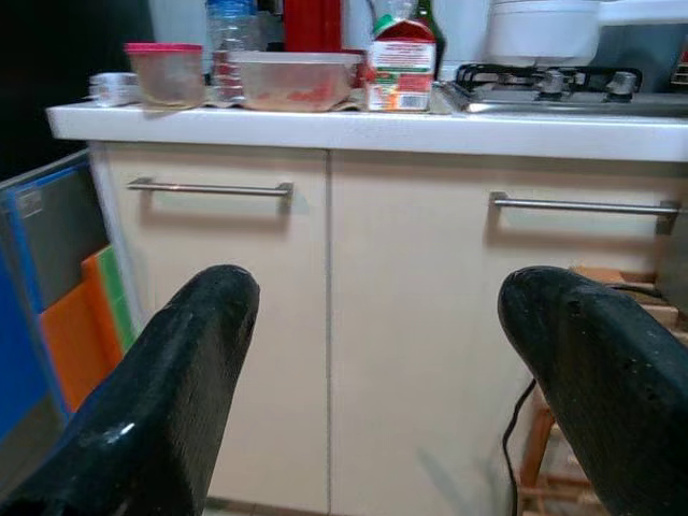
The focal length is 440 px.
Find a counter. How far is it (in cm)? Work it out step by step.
Pixel: (429, 127)
Edges: (367, 149), (368, 113)
Apparent size = sqrt((368 - 367)**2 + (149 - 113)**2) = 36 px
Real size ~ 4.0 cm
Depth = focal length * real size / apparent size = 440 * 4.0 / 36 = 48.9 cm
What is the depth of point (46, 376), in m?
0.56
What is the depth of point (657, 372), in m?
0.06
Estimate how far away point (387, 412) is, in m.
0.66
